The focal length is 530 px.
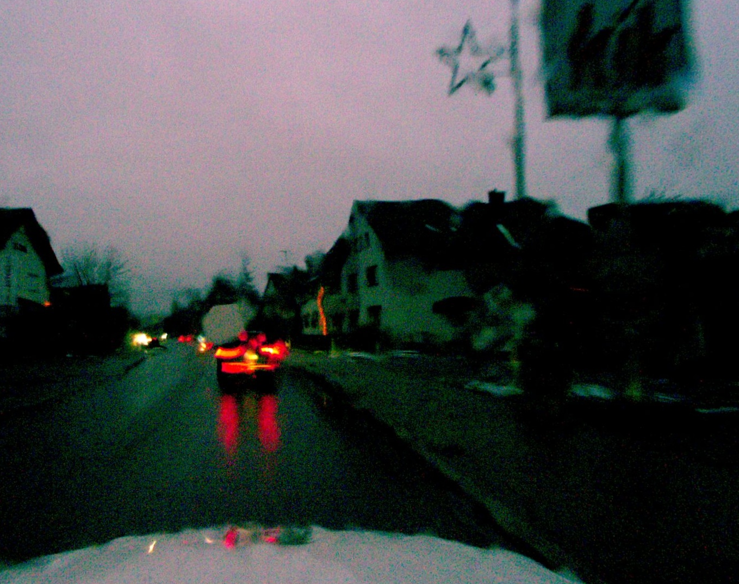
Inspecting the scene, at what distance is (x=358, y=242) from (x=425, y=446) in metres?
35.3

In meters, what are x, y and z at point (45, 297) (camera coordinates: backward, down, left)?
(-40.30, 0.27, 27.09)

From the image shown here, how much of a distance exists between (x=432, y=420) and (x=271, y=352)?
7.93 meters

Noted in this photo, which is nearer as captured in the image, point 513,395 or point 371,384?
point 513,395

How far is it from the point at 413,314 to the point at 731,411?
90.2ft

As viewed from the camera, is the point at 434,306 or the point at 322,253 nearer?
the point at 434,306

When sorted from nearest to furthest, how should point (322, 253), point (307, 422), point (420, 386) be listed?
1. point (307, 422)
2. point (420, 386)
3. point (322, 253)

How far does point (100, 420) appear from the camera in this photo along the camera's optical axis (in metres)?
8.83

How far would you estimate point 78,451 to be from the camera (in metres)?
6.32

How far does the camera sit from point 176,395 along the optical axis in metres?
12.5

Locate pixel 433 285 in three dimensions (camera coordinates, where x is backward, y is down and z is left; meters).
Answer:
(-37.29, -0.40, -4.12)

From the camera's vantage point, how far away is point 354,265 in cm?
4290

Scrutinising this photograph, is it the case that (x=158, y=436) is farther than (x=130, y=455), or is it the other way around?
(x=158, y=436)

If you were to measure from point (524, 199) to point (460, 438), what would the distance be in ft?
14.5

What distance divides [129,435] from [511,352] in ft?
24.5

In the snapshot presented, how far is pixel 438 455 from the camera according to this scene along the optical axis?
6.41m

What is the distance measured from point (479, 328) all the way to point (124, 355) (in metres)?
29.2

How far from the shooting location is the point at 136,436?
7338 millimetres

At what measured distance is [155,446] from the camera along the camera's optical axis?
6644mm

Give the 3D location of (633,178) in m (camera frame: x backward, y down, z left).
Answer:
(-8.84, -1.61, -3.78)

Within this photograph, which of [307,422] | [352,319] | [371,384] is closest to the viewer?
[307,422]

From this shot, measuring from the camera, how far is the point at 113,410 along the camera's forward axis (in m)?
10.0

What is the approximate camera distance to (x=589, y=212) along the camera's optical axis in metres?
29.9
